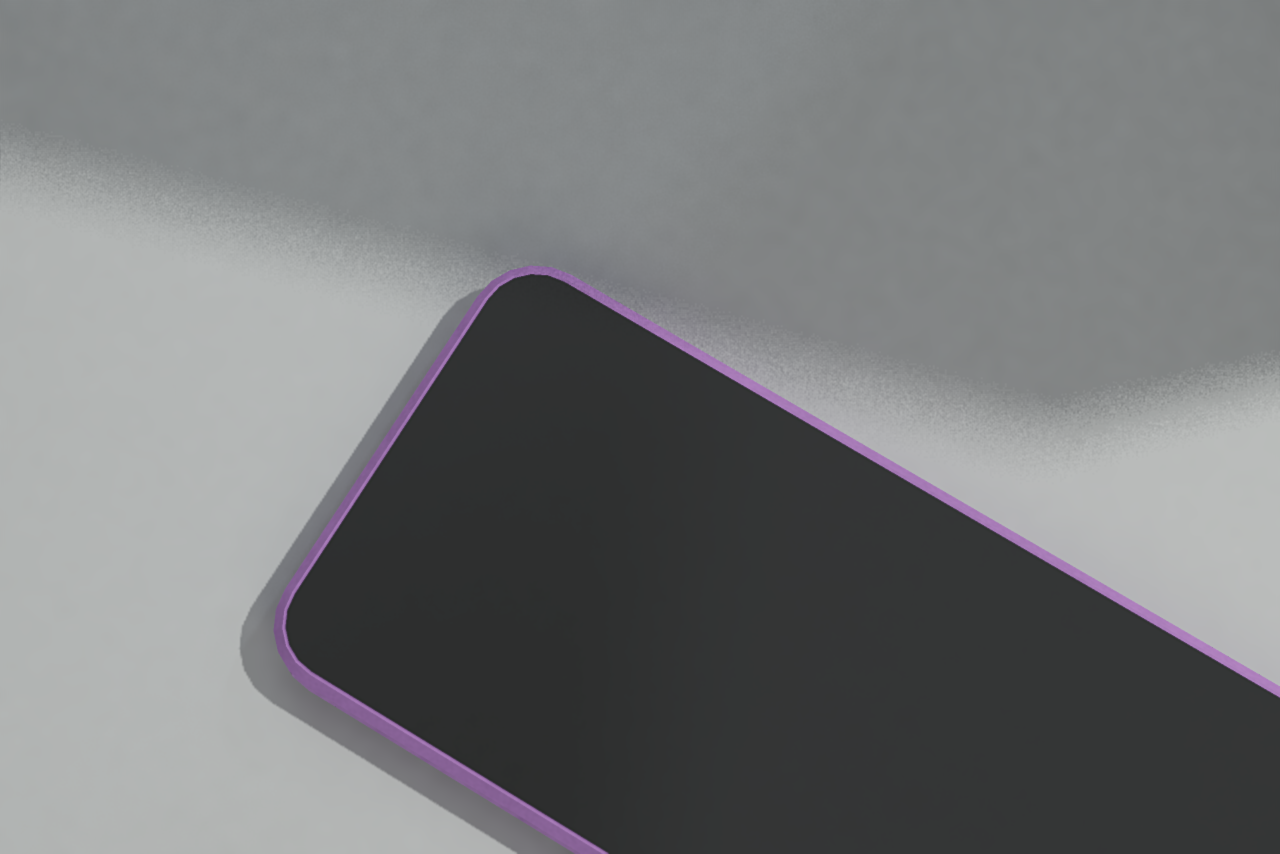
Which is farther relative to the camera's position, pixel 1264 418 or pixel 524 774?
pixel 1264 418

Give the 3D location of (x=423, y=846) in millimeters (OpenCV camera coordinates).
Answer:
(-33, 63, 397)

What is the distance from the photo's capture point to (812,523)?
1.321ft

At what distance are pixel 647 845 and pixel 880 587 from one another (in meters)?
0.053

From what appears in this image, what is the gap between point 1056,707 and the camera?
39.6 cm

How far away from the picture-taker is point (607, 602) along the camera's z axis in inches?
15.70

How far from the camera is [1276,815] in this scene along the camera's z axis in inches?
15.42

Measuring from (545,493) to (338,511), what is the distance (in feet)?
0.105

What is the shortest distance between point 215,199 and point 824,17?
0.342 ft

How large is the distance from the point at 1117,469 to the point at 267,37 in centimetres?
15.5

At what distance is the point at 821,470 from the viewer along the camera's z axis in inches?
15.94

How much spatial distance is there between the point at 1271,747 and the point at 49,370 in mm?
198

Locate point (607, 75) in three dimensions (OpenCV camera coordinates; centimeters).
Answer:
(-0.5, -5.8, 43.1)

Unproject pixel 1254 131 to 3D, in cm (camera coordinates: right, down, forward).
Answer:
(10.1, -4.8, 43.0)

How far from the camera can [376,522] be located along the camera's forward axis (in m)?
0.401

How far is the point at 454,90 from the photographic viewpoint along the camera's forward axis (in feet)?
1.410

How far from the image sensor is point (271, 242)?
16.62 inches

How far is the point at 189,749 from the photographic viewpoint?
0.400 m

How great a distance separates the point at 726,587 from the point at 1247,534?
0.273ft
